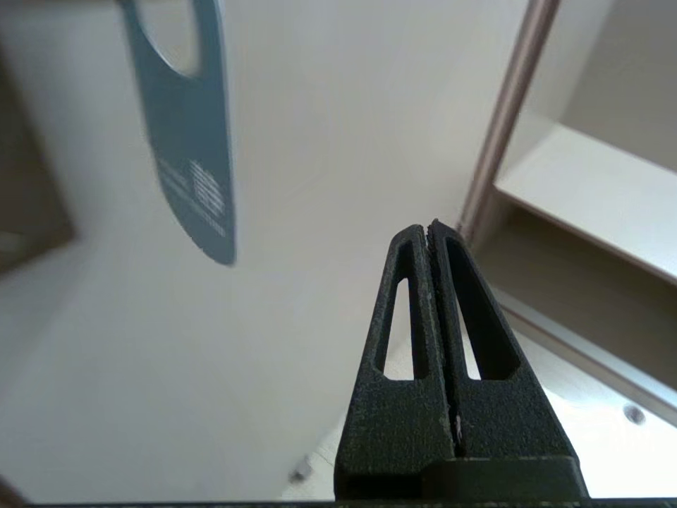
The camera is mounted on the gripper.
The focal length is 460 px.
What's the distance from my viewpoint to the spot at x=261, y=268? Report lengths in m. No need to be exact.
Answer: 0.51 m
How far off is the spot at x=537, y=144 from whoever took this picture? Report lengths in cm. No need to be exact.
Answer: 117 cm
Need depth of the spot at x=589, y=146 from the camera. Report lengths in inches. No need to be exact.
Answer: 46 in
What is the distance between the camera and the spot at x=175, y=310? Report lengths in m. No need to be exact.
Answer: 0.43 m
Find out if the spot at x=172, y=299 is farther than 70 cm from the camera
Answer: no
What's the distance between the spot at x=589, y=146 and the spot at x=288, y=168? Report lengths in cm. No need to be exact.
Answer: 104 cm
